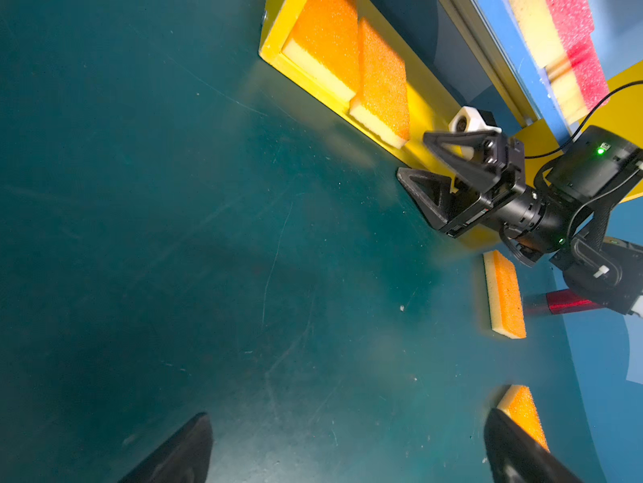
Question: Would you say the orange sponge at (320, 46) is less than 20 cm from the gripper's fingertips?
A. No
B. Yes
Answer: A

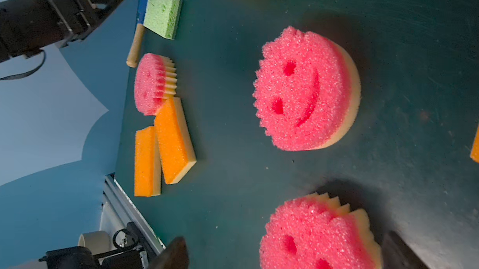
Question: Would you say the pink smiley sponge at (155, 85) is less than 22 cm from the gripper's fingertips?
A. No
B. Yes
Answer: A

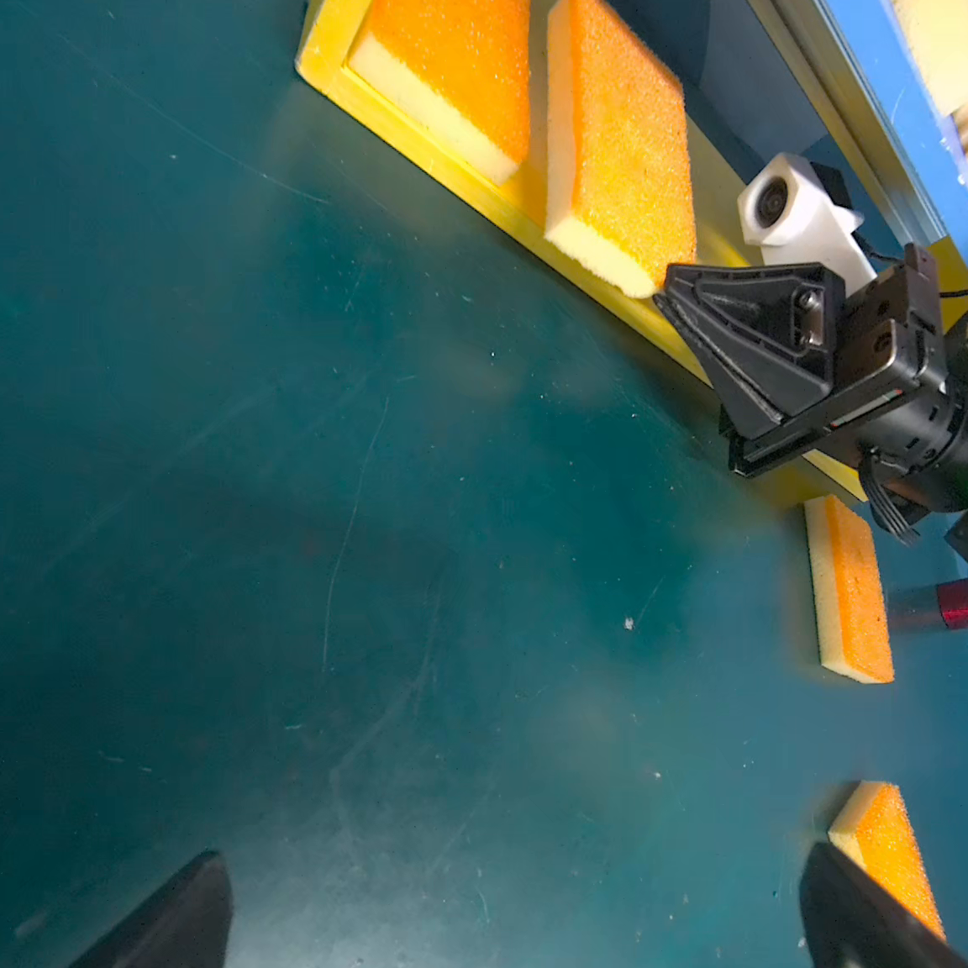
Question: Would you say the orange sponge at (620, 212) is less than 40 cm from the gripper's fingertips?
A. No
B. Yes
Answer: B

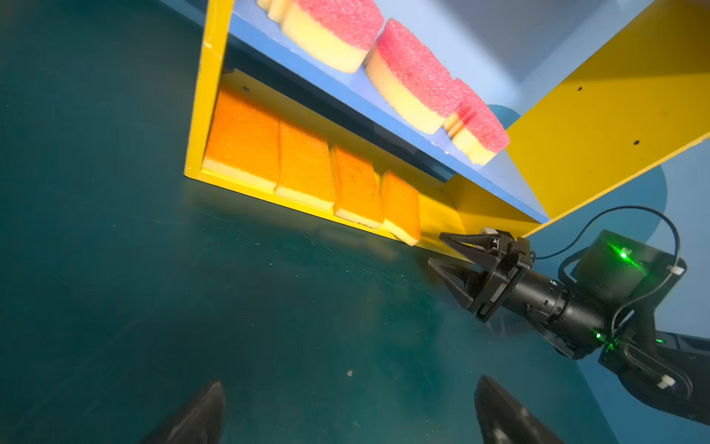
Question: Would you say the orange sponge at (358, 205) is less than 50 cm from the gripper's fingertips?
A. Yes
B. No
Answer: A

